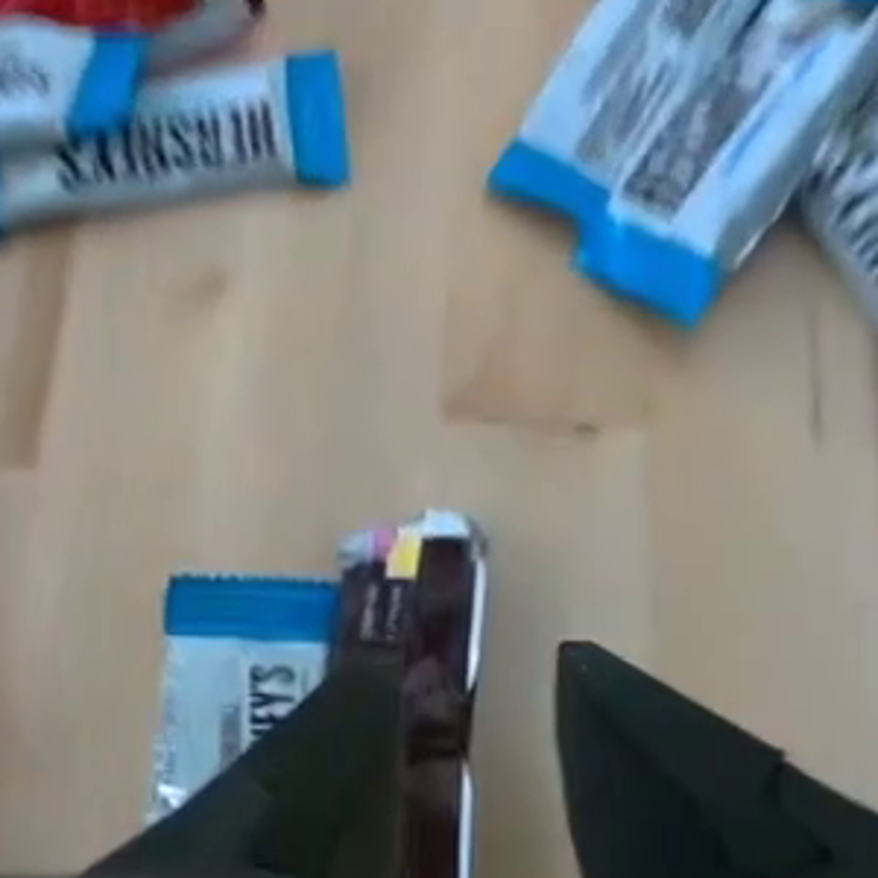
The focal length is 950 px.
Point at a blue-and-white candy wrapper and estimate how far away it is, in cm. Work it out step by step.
Pixel: (168, 144)
Opposite edges: (141, 92), (160, 205)
Apparent size = √((160 − 141)² + (205 − 92)²) = 115 px
Physical size ≈ 2.7 cm
Depth = focal length × physical size ÷ apparent size = 950 × 2.7 ÷ 115 = 22.3 cm
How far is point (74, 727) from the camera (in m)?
0.189
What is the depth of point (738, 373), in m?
0.197
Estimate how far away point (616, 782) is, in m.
0.084
